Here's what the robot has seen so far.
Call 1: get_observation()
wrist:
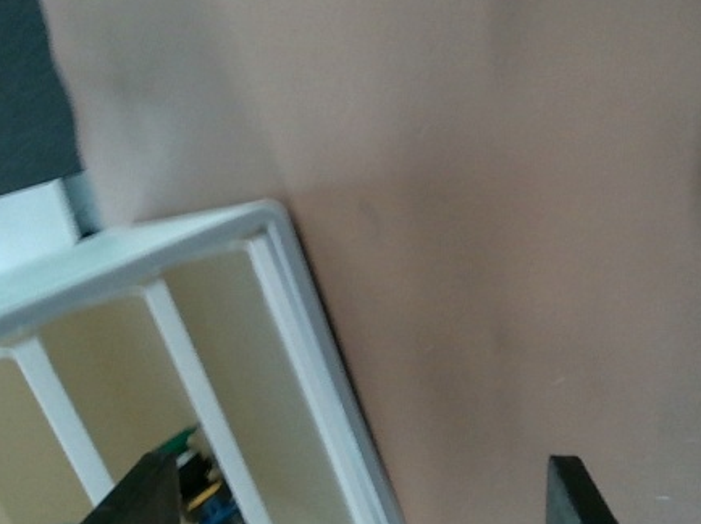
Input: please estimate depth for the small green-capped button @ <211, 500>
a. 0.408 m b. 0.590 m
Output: a
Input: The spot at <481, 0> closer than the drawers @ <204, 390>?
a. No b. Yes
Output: b
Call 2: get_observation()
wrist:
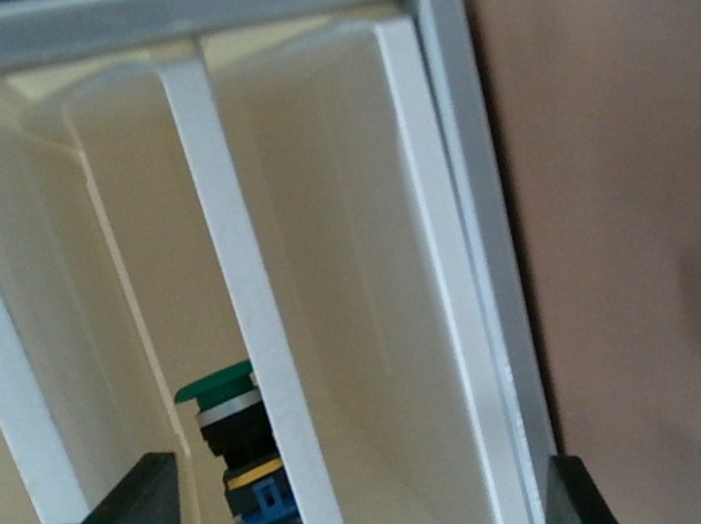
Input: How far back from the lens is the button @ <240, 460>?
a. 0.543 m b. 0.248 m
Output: b
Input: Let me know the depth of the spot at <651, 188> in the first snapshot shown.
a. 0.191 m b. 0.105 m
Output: a
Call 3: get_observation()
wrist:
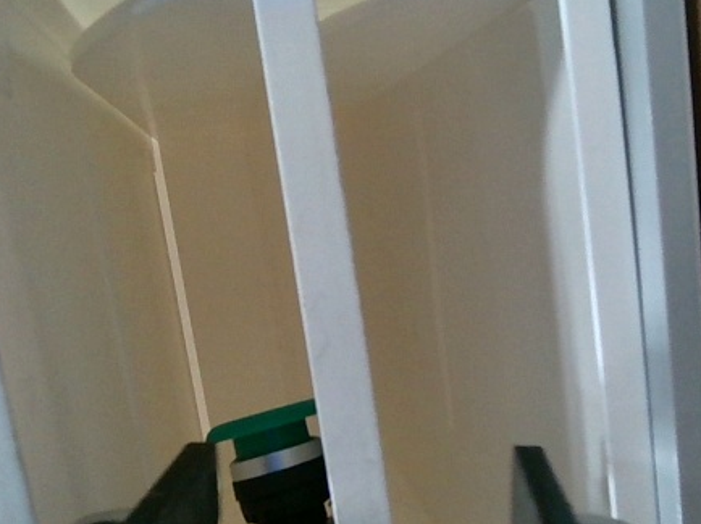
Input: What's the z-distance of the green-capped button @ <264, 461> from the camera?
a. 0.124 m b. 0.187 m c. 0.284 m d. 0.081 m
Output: b
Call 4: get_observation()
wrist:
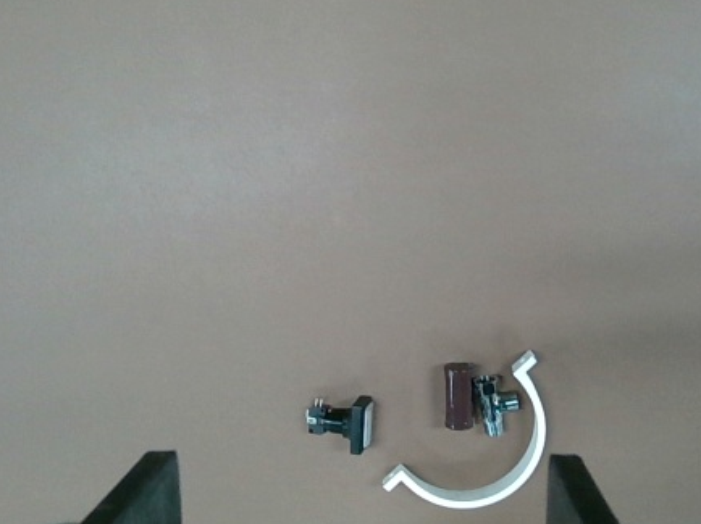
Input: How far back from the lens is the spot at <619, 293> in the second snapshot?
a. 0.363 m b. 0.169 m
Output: b
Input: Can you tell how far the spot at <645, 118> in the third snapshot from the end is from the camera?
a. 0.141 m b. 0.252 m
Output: a
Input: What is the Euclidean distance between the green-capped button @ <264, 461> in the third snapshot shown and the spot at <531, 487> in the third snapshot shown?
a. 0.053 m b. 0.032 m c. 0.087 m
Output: c
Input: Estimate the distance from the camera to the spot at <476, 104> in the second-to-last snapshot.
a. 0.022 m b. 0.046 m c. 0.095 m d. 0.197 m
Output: d
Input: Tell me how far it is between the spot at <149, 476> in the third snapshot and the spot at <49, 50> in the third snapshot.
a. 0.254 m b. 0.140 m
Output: b
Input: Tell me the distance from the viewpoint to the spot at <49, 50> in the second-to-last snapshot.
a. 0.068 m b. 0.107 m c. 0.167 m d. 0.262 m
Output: c
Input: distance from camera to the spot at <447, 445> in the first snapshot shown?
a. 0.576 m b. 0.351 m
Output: b
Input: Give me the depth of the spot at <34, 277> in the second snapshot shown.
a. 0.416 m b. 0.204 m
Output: b
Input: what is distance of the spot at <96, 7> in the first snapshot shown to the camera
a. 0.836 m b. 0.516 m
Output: b
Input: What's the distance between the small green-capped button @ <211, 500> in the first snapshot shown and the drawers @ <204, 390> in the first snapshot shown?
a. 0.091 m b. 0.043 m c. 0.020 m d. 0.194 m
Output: a
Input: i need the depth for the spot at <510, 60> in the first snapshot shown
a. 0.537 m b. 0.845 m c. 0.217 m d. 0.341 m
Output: c
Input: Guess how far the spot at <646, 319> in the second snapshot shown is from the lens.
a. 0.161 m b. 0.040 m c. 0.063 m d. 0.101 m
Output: a
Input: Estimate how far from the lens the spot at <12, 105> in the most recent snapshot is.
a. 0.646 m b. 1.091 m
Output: a
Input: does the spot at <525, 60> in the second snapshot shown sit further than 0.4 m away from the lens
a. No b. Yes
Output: a
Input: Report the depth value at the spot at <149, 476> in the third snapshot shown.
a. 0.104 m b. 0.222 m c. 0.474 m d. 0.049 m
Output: b
